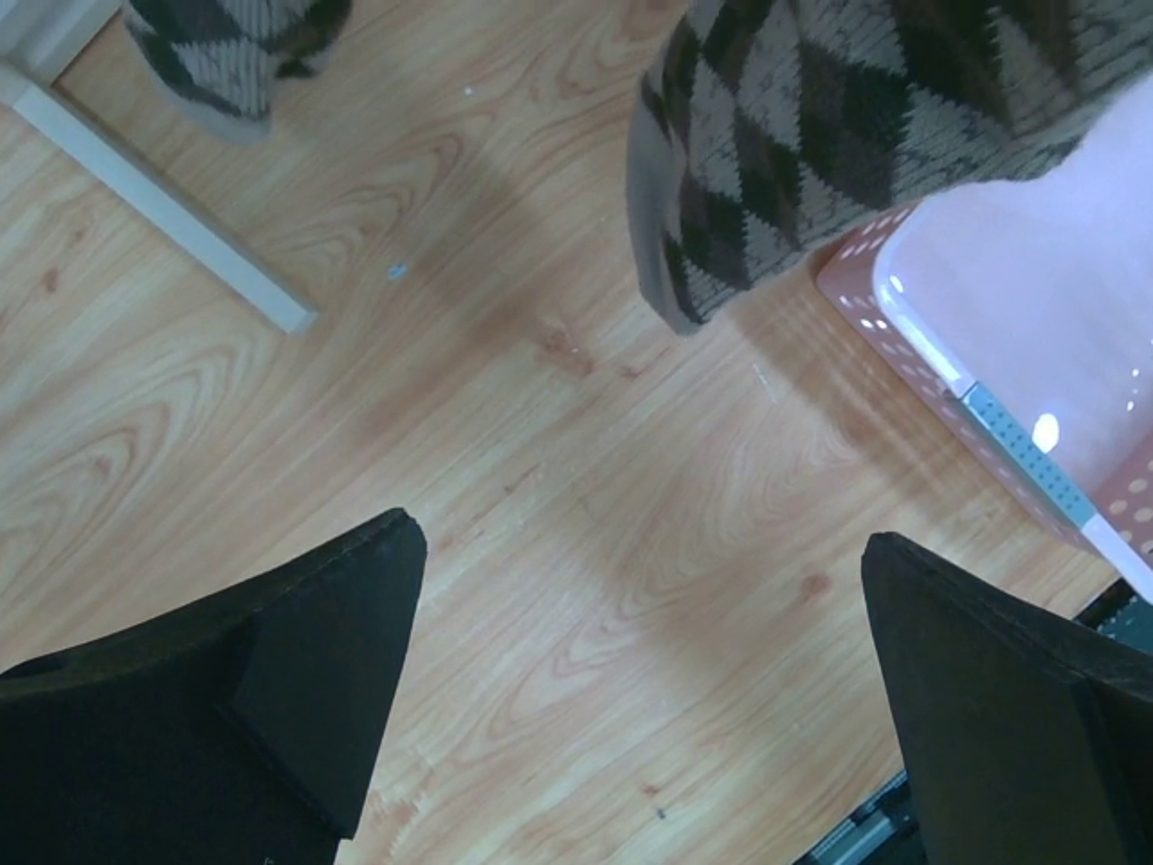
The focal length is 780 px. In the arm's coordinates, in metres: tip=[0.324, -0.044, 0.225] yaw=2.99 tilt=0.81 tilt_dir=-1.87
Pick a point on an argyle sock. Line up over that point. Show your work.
Argyle sock: at (845, 127)
Where the gripper would land: (569, 443)
Offset right in the image ~ 0.025 m
Offset up in the image ~ 0.069 m
Image right, in the arm's axes = (cos(yaw), sin(yaw)) = (cos(2.99), sin(2.99)) = (-0.989, 0.151)
Image up, in the arm's axes = (-sin(yaw), cos(yaw)) = (-0.151, -0.989)
Move = offset right * image right + offset up * image up = 0.025 * (-0.989, 0.151) + 0.069 * (-0.151, -0.989) = (-0.035, -0.064) m
Goal = tip + move = (0.324, -0.044) + (-0.035, -0.064) = (0.289, -0.108) m
Distance to move = sqrt((-0.035)**2 + (-0.064)**2) = 0.073 m
Lined up before moving (within 0.02 m)? 0.073 >= 0.02, so no
